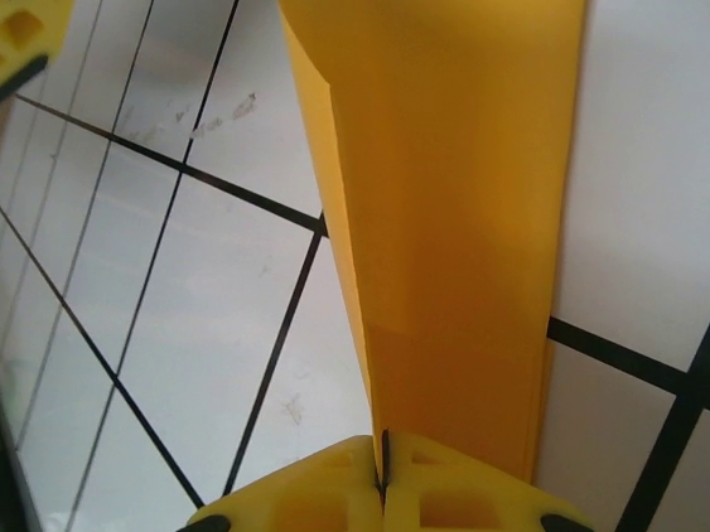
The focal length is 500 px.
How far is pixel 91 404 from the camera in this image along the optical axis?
0.793 feet

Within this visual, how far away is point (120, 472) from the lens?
0.209 metres

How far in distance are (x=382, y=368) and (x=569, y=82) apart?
7.0cm

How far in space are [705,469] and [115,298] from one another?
9.47 inches

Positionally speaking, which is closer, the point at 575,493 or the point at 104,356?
the point at 575,493

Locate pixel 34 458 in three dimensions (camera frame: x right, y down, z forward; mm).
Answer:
(-183, 110, 285)

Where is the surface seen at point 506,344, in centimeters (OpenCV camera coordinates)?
(3.0, 1.6, 9.8)

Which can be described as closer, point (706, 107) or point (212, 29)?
point (706, 107)

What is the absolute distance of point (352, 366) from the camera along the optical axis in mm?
128

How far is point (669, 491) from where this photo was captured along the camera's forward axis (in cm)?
7.6

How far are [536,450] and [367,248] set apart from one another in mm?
54

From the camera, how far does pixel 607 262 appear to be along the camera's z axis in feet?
0.292

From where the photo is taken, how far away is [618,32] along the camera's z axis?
95 mm

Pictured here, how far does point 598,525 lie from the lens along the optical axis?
0.082 meters

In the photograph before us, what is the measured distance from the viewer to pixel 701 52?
8.4 centimetres

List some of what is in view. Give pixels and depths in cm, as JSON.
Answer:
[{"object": "paper", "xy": [443, 211], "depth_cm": 11.1}]

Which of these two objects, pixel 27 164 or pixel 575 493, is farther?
pixel 27 164
